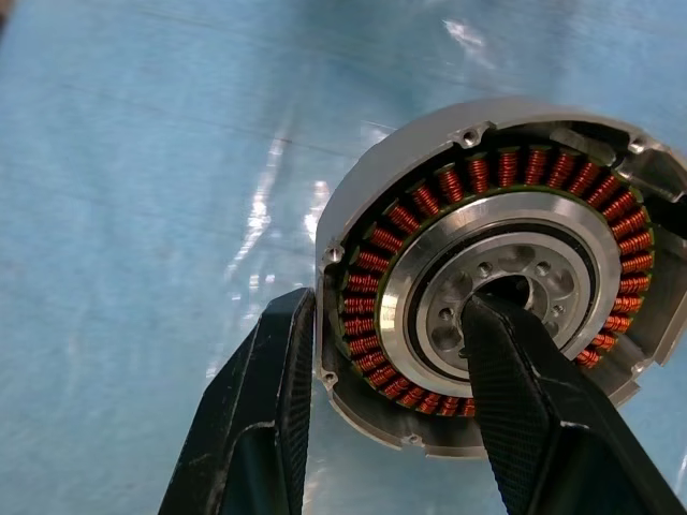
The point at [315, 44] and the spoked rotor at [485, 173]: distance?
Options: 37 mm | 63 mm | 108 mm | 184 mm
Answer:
108 mm
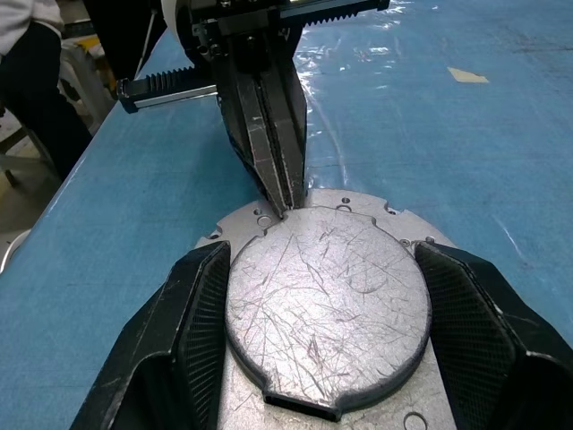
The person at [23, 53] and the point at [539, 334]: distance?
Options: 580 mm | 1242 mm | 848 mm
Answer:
1242 mm
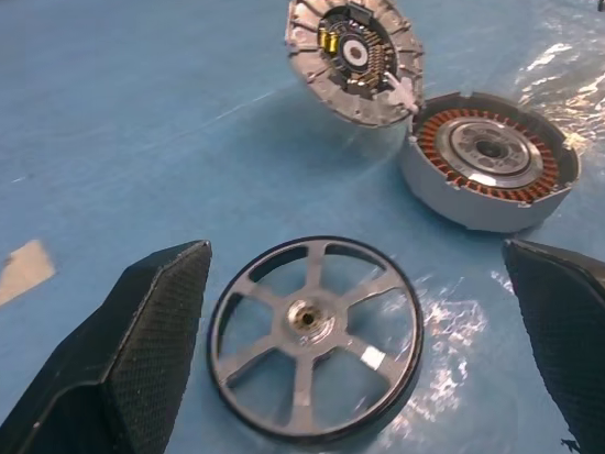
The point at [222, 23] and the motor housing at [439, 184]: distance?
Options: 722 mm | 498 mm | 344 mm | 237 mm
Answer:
237 mm
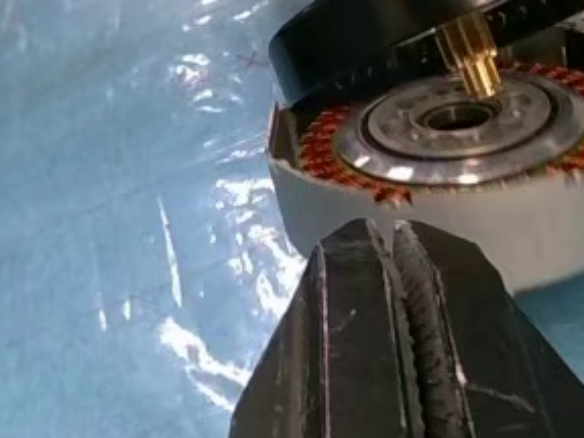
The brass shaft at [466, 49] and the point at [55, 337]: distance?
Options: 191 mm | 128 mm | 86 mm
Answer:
128 mm
